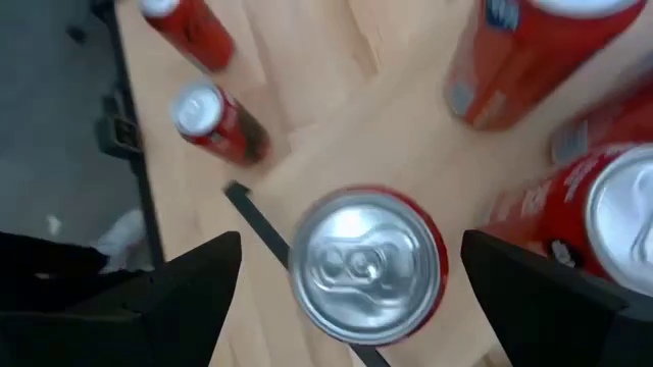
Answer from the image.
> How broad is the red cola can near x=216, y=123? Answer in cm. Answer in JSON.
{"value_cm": 5.6}
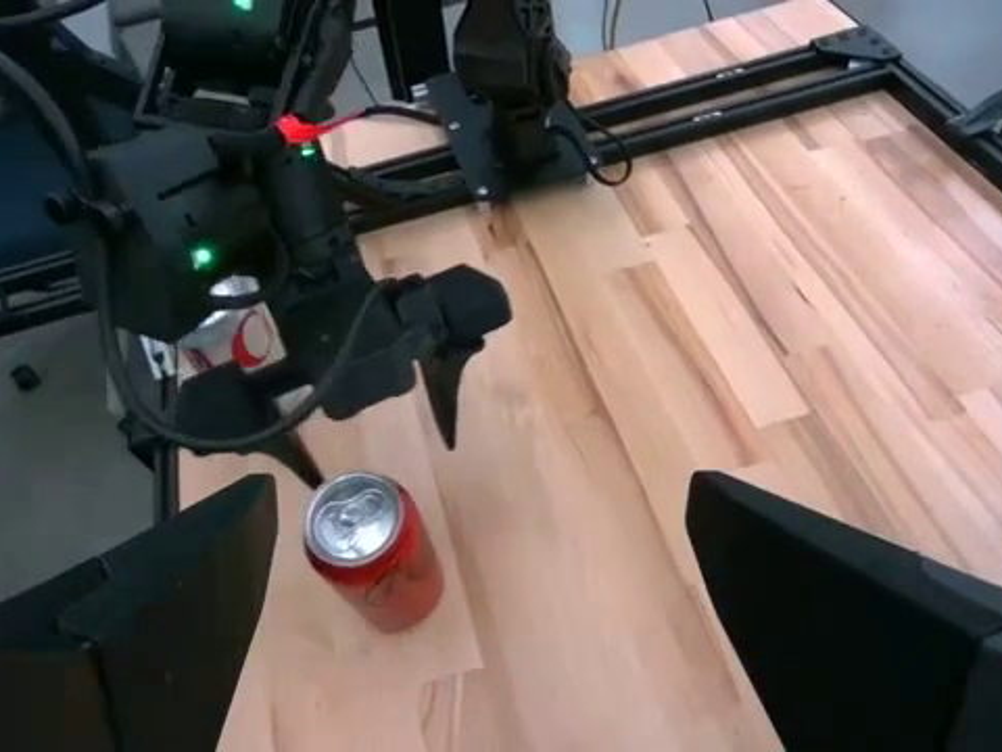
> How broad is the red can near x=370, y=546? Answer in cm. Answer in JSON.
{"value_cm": 6.0}
